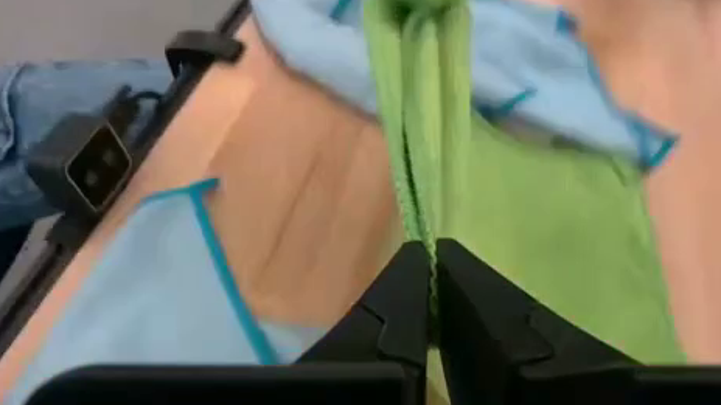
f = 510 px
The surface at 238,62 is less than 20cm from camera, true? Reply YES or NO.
NO.
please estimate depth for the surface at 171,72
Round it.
Around 40cm.
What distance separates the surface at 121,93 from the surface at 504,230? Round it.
Around 26cm.
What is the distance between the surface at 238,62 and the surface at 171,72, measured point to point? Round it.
Around 5cm.
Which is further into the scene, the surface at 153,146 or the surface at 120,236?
The surface at 153,146.
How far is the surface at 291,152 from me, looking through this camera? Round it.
Around 36cm.
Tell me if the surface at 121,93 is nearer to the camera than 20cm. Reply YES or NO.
NO.
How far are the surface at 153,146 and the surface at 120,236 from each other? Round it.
Around 8cm.
